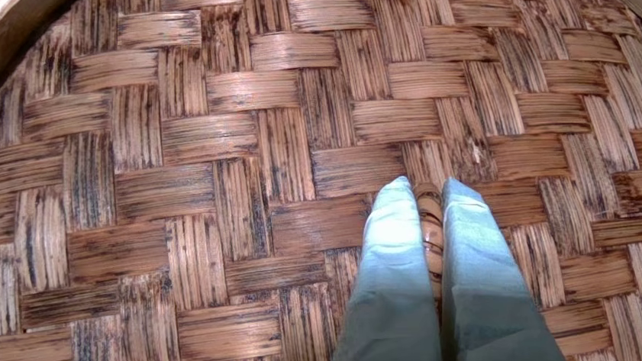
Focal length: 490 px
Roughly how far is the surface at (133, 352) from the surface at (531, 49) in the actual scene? Roughly 153 mm
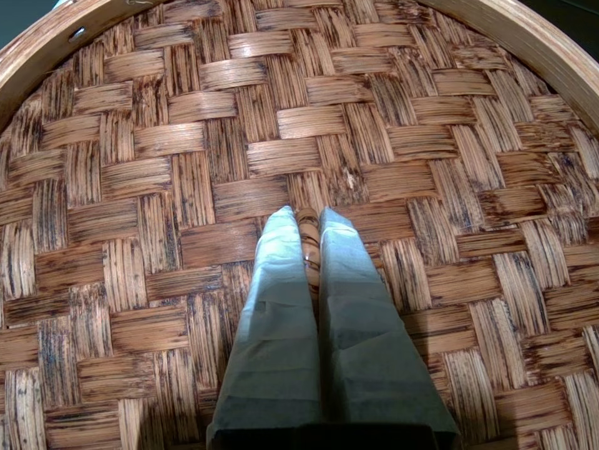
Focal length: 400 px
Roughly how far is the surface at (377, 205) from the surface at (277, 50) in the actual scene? Roughly 74 mm
